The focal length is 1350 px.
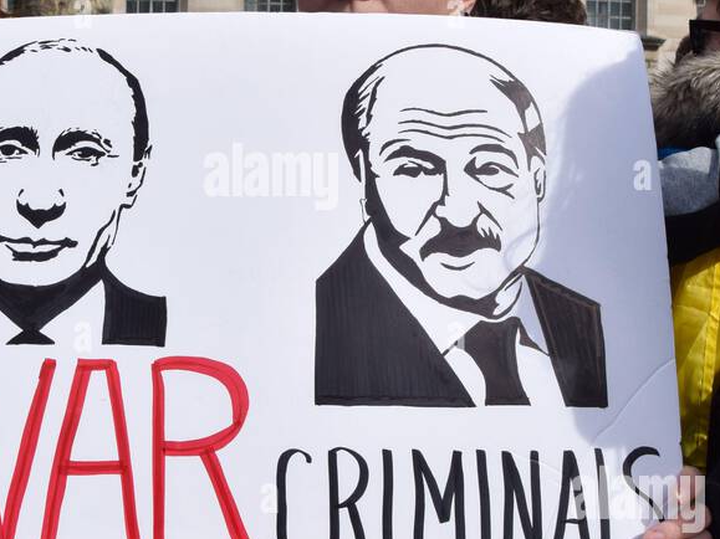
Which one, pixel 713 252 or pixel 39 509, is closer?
pixel 39 509

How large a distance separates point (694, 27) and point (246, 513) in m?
1.82

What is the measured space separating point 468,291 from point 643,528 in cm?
45

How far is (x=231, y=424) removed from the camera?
2092 mm

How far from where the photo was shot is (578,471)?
2.14 meters

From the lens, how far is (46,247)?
2.19 meters

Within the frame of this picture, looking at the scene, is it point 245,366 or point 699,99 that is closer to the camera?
point 245,366

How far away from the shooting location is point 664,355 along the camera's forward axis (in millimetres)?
2223

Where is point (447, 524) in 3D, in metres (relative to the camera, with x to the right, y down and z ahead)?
(0.13, 0.39, 2.09)

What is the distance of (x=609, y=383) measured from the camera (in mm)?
2187

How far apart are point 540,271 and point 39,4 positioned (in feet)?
14.5

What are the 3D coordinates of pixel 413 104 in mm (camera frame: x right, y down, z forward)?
(89, -276, 2266)

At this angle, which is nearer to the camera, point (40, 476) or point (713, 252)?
point (40, 476)

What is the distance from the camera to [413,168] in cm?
223

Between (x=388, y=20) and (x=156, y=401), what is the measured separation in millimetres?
770

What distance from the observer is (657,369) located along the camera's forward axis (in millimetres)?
2213

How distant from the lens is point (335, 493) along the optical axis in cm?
208

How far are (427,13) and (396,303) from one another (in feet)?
3.07

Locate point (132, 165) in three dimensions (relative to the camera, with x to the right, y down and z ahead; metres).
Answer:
(-0.38, -0.17, 2.22)

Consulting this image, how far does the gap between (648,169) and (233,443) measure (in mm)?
852

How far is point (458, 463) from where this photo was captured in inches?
83.0
